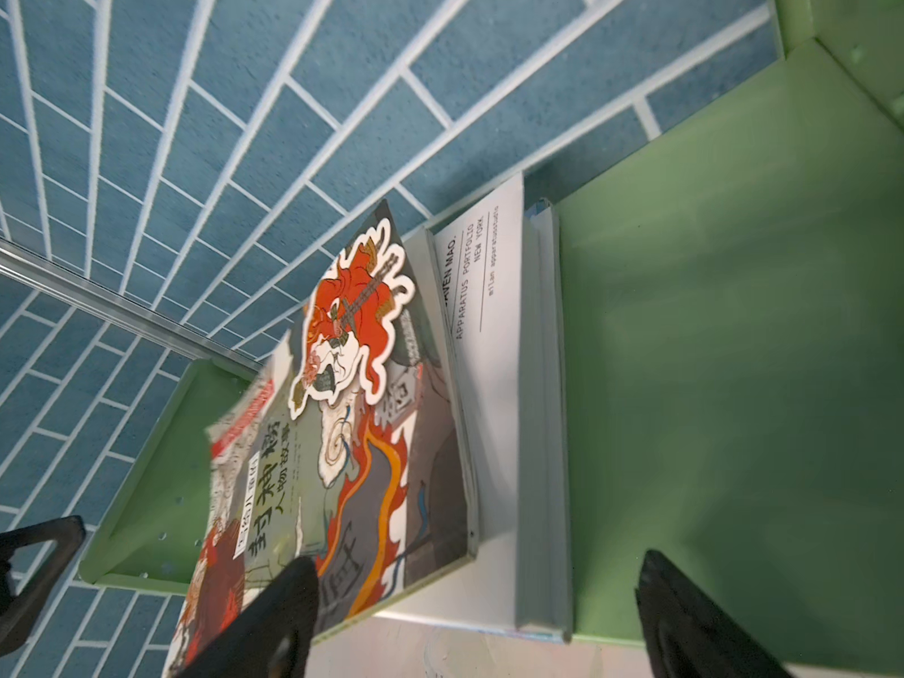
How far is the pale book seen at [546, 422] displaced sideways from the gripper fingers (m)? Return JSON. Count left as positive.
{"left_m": -0.028}
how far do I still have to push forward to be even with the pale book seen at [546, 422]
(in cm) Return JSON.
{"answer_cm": 5.1}
